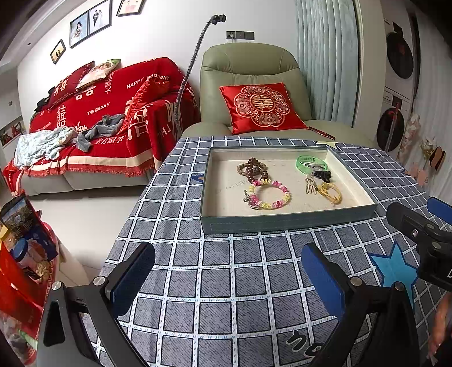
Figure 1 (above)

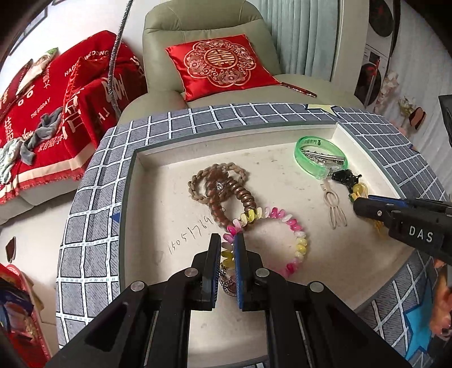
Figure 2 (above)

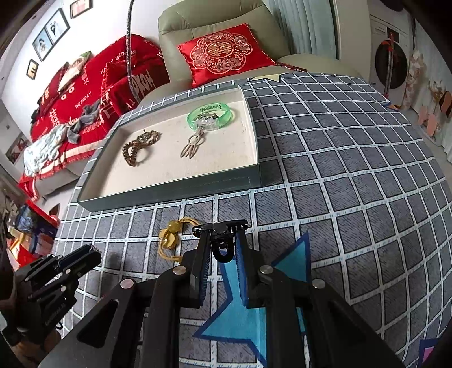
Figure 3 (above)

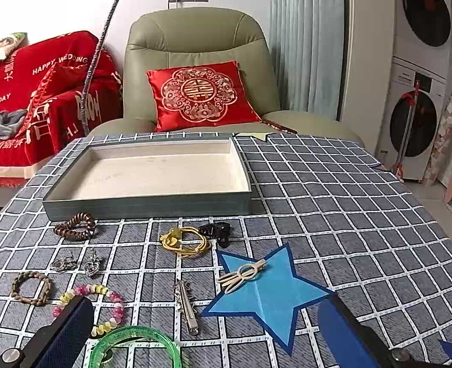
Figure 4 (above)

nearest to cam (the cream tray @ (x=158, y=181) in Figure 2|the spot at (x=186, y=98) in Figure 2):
The cream tray @ (x=158, y=181) in Figure 2.
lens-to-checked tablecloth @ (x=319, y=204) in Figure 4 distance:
38.0 cm.
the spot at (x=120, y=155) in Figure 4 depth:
49.8 cm.
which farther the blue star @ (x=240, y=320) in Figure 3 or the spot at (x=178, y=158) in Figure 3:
The spot at (x=178, y=158) in Figure 3.
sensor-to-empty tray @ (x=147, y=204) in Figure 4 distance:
32.1 cm.
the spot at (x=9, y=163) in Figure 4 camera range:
89.9 cm.
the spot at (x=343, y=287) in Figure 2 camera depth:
11.1 cm.
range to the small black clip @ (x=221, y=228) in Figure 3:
12.2 cm.
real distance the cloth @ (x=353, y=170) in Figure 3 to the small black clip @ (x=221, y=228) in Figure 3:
16.8 cm.
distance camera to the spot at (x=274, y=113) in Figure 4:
117.5 cm.
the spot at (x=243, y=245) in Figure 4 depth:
29.9 cm.
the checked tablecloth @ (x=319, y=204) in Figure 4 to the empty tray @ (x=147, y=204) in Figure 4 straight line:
24.6 cm.
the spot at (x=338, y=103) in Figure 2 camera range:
50.7 cm.
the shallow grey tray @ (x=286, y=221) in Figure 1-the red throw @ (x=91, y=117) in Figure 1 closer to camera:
The shallow grey tray.
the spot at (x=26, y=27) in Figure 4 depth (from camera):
130.6 cm.
